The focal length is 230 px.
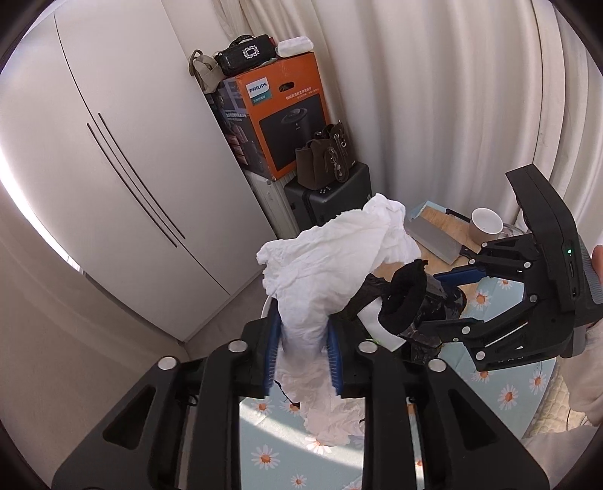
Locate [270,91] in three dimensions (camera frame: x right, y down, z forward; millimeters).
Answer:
(-125, -622, 789)

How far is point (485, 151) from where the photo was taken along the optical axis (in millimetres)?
614

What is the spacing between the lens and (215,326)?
1447 millimetres

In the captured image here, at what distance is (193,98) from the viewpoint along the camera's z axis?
834 millimetres

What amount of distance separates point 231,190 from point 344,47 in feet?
3.016

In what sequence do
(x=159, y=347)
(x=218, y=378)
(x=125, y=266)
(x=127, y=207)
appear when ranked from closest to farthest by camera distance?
(x=218, y=378), (x=127, y=207), (x=125, y=266), (x=159, y=347)

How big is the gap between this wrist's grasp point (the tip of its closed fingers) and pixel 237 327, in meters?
1.425

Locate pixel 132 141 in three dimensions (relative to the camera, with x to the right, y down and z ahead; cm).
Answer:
(-72.9, -44.7, 73.6)

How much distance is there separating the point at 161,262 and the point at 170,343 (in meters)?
0.564

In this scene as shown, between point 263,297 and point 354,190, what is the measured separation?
90.5 centimetres

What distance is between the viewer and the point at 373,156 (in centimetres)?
105.9

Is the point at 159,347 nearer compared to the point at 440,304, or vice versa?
the point at 440,304

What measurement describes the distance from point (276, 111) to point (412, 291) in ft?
3.057

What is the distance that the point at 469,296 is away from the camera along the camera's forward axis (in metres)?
0.436

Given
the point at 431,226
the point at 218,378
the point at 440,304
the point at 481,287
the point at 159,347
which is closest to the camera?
the point at 218,378

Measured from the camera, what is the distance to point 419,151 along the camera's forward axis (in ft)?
2.771

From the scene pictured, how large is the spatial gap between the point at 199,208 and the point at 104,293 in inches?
27.79

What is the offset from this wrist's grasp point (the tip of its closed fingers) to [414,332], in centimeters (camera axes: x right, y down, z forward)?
(10.1, 4.3, 4.8)

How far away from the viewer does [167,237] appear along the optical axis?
3.451ft

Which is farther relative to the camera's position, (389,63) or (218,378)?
(389,63)

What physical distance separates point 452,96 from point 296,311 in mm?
887

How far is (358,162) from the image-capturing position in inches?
43.43

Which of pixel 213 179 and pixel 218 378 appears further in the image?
pixel 213 179

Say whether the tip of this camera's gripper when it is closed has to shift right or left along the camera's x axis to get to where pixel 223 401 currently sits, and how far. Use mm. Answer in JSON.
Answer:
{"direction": "left", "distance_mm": 22}

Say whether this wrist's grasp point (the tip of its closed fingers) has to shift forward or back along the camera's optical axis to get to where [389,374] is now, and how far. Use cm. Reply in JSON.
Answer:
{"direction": "back", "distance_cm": 6.7}

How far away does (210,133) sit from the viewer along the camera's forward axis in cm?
98.3

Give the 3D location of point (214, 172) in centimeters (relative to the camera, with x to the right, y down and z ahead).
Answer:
(-44.3, -37.0, 109.3)
